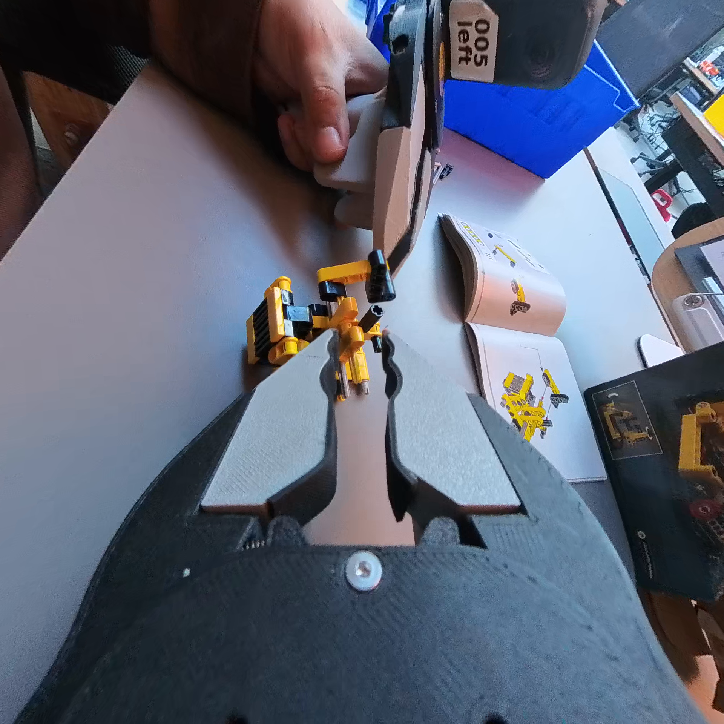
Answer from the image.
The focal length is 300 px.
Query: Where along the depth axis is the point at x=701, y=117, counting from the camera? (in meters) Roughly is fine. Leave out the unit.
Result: 1.52
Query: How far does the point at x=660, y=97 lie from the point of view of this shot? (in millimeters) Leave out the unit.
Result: 4082
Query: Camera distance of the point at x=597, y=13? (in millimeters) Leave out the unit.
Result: 155
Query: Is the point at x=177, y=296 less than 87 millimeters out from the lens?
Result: Nope.
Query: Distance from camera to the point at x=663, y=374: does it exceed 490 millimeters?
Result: Nope.
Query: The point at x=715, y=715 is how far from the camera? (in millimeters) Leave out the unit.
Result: 181
